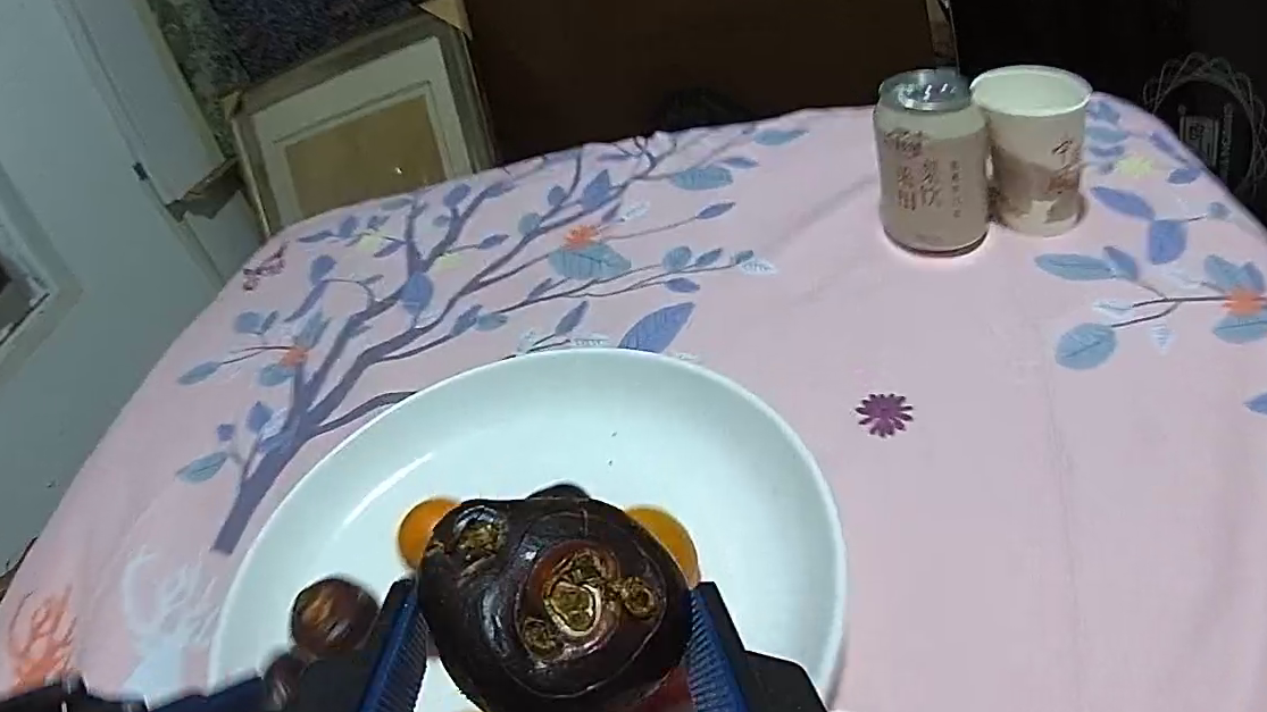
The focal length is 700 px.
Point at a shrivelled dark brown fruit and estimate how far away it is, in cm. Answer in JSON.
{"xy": [555, 605], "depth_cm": 10.7}
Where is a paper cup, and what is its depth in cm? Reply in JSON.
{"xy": [1035, 108], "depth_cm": 30.0}
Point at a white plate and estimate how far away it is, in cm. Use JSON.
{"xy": [638, 426], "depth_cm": 31.3}
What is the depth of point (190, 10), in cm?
130.7
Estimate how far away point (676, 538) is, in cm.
23.6
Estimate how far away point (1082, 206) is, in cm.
32.7
